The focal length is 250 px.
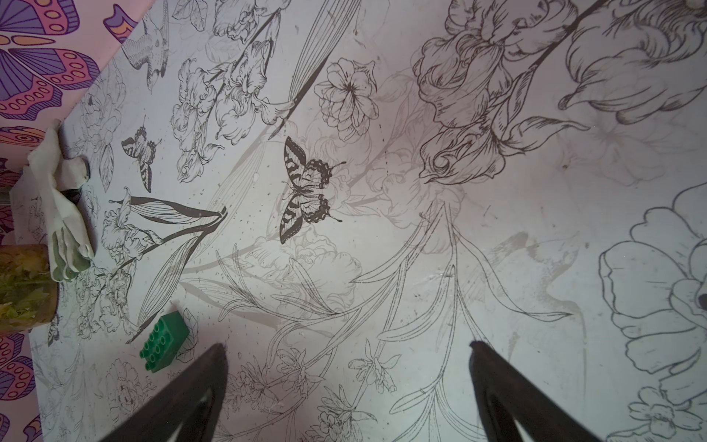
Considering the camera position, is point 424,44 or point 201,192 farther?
point 201,192

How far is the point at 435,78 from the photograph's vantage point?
17.4 cm

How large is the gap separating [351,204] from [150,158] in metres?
0.294

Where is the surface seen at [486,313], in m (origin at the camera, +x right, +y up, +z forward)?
(0.092, -0.060, 0.164)

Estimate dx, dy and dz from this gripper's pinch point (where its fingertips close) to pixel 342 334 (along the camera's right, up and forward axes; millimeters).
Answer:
(-5, -42, 114)

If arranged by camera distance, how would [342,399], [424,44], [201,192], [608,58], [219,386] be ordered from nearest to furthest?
[219,386], [608,58], [424,44], [342,399], [201,192]

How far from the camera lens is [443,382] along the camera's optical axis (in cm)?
17.6

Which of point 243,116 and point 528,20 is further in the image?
point 243,116

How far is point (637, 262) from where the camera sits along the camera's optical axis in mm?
133

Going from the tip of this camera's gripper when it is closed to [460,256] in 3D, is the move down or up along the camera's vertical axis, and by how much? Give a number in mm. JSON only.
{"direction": "up", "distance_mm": 25}

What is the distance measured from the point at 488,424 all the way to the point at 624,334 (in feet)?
0.380

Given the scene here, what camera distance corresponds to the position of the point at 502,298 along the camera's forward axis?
0.524 ft

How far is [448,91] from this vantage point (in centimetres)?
17.1

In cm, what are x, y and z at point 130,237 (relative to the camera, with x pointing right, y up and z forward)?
(-30.5, -2.8, 34.9)

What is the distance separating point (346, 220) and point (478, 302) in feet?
0.357

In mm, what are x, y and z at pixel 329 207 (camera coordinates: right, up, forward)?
(-15, 7, 212)

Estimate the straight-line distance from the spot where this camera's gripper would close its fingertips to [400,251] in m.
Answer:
0.103

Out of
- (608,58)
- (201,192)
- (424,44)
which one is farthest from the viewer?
(201,192)

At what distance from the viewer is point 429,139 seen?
0.580 feet

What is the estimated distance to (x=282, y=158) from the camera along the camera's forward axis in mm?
232

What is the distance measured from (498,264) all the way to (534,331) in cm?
4.1

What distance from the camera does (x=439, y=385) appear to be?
0.580 feet

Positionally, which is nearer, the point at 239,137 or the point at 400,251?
the point at 400,251

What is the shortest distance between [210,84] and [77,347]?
49.3 centimetres

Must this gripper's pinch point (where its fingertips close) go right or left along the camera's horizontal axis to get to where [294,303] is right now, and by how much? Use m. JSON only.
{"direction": "left", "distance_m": 0.050}

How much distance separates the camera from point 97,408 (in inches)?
15.73

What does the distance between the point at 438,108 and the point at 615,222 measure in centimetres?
11.7
